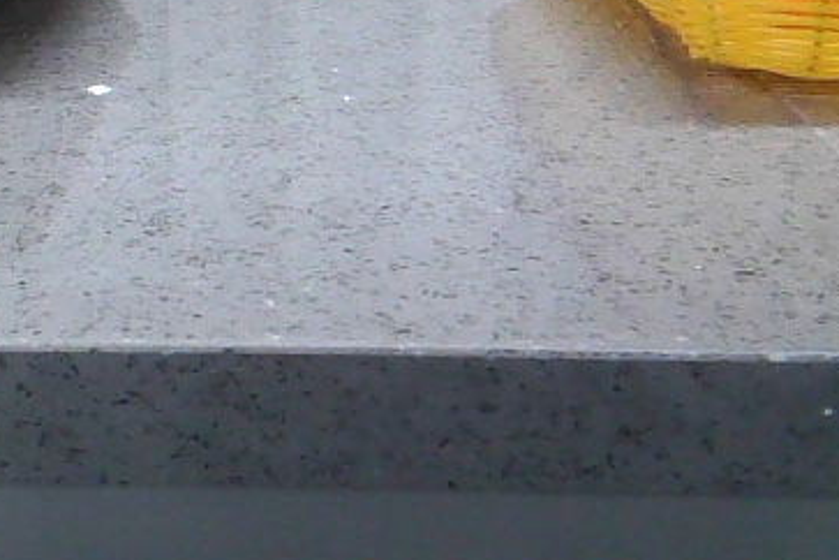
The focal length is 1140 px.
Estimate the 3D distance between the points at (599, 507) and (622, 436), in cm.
4.3
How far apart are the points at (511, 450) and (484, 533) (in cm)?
4.6
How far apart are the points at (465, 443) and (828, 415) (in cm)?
8.1
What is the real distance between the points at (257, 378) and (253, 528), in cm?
6.1
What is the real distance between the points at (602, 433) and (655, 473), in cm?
1.7
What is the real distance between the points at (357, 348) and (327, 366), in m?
0.008
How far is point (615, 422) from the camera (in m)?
0.26
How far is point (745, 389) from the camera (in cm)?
25.2
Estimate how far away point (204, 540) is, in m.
0.30
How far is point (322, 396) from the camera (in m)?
0.26
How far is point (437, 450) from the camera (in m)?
0.26
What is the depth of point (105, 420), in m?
0.26
